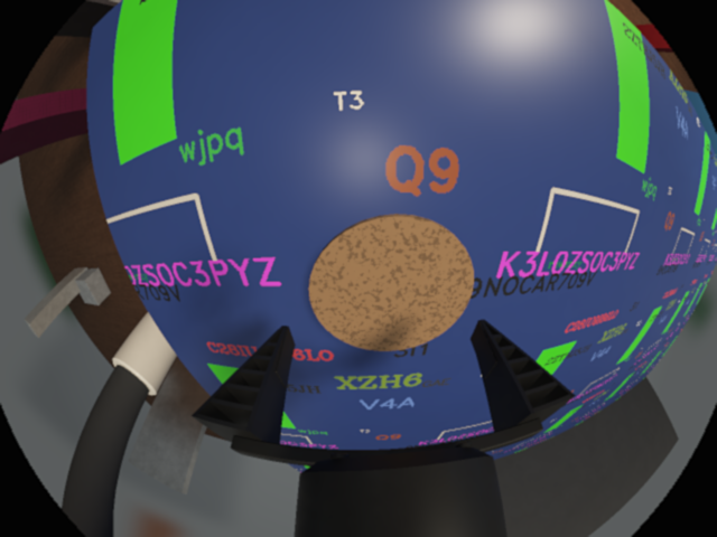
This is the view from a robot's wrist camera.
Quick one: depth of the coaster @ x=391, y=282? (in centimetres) around 13.6 centimetres
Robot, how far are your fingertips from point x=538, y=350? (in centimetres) around 20.0 centimetres
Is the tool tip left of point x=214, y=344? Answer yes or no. no
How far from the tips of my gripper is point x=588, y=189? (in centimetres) around 16.9 centimetres
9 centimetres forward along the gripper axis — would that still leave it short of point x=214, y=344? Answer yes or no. no
